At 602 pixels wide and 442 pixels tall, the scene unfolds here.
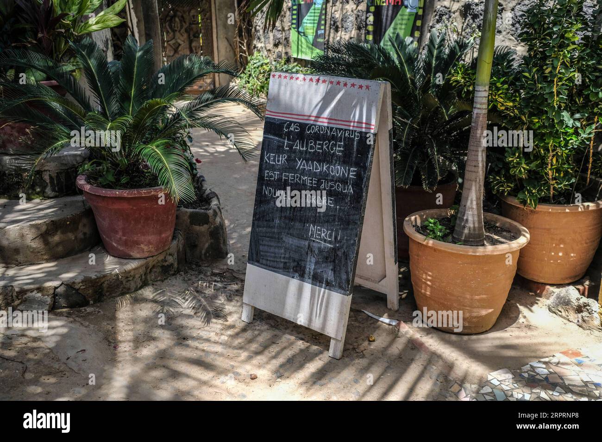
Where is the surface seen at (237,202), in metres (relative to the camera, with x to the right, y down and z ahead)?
(-0.68, -0.20, 5.52)

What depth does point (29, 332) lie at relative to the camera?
3.11 m

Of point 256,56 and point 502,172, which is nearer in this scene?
point 502,172

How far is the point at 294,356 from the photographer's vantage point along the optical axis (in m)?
3.15

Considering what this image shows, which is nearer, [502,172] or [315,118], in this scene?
[315,118]

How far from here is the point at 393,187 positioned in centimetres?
329

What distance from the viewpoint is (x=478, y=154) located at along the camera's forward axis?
321 centimetres

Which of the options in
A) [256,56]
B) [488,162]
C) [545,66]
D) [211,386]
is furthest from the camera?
[256,56]

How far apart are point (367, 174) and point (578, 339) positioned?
1.80 meters

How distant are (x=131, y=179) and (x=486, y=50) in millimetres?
2488

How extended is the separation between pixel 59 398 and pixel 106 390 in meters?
0.22

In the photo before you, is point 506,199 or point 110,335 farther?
point 506,199

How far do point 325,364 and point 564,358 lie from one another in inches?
57.4

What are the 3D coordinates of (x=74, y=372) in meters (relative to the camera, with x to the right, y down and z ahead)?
(-1.23, 0.83, 2.81)

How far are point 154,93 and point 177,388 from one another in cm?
209

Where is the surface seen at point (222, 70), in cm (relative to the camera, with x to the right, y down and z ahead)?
(-56, -108, 371)

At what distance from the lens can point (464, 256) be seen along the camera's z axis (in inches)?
127

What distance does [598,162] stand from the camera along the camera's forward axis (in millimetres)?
3750

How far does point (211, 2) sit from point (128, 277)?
9032 millimetres

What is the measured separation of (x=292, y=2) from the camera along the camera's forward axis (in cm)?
895

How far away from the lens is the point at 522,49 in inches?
183

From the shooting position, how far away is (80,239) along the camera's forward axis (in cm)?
378

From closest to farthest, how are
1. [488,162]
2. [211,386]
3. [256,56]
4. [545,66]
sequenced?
[211,386] < [545,66] < [488,162] < [256,56]
